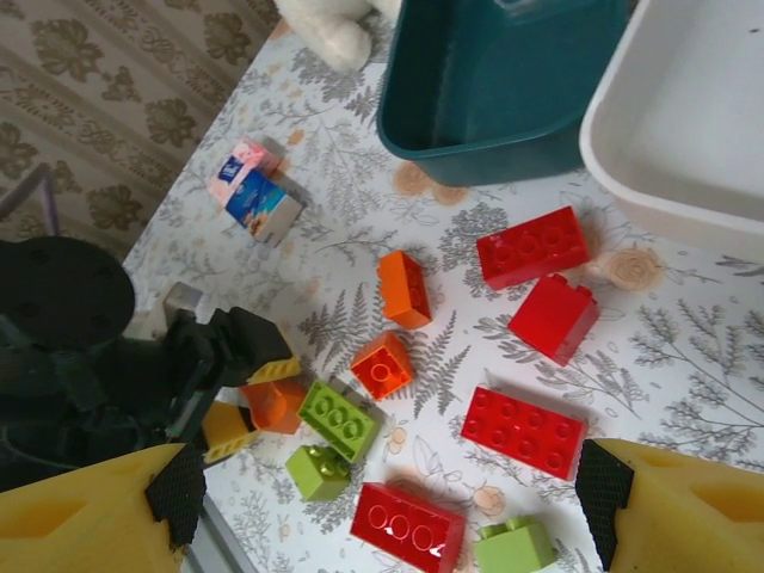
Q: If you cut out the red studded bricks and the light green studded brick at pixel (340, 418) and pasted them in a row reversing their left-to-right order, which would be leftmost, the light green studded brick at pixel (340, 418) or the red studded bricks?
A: the red studded bricks
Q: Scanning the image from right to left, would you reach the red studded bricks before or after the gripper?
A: before
